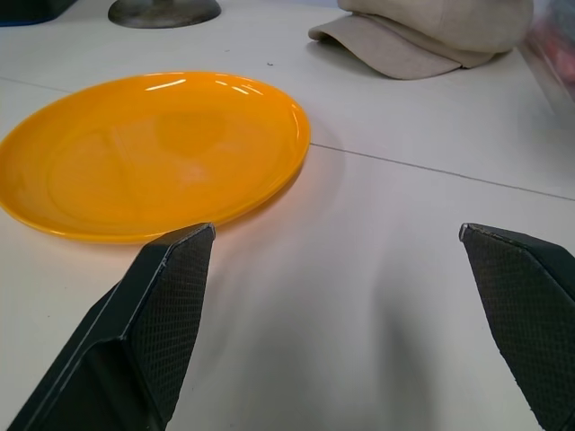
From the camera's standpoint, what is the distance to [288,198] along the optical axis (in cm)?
22.9

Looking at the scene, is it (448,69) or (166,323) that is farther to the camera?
(448,69)

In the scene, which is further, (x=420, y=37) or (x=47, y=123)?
(x=420, y=37)

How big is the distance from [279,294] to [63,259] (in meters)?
0.116

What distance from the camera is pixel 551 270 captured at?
0.067 metres

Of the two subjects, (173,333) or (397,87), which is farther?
(397,87)

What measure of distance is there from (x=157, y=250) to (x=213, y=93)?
0.259 meters

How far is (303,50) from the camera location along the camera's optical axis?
1.414 feet

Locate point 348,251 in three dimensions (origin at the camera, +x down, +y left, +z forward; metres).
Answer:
(0.020, -0.036, 0.196)

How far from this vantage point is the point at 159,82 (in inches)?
12.07

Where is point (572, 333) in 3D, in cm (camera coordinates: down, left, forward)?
(2.1, -5.1, 6.2)

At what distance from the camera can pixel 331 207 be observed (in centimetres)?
22.4

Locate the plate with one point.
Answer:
(152,152)

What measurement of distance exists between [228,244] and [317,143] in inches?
5.05

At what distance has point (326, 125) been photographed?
12.03 inches

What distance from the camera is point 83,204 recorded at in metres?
0.216

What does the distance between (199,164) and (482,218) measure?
0.627ft

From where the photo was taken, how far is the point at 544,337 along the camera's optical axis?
2.71 inches
